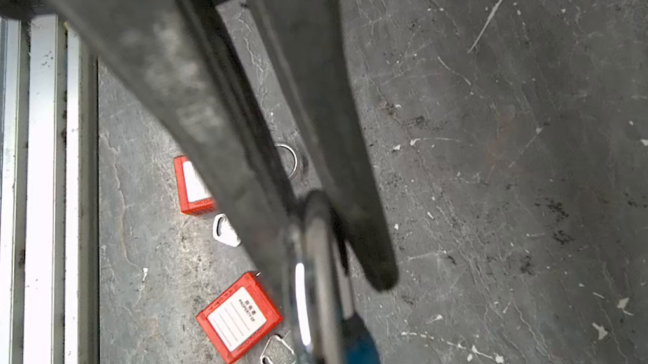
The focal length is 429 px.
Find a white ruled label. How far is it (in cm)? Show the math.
Location: (235, 320)
Edges: (218, 334), (255, 303)
Size in pixels = sqrt((255 - 218)^2 + (334 - 303)^2) = 48 px
Real size: about 3.1 cm
Distance from the camera = focal length * real size / size in pixels = 429 * 3.1 / 48 = 27.7 cm
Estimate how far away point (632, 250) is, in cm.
30.5
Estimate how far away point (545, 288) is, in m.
0.302
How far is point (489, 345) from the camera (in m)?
0.297
